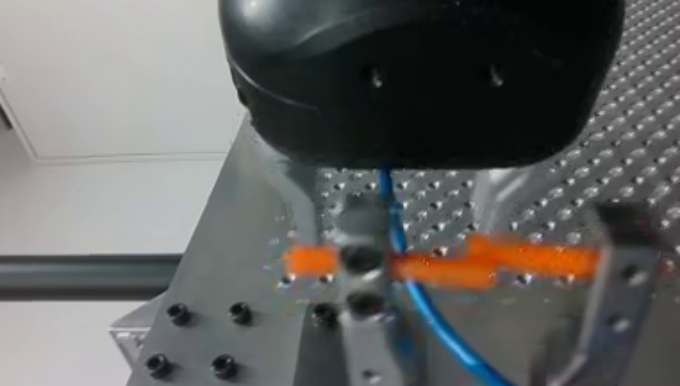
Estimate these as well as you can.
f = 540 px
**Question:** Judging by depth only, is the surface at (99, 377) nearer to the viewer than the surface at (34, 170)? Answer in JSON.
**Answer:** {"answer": true}

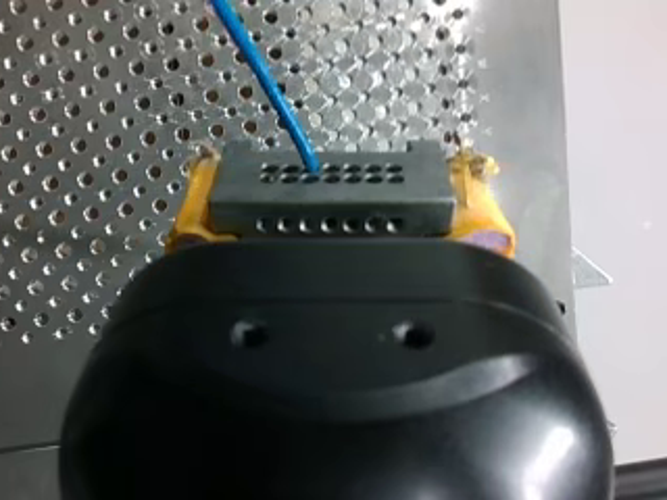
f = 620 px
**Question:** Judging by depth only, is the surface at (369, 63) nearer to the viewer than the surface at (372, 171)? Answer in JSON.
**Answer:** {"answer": false}

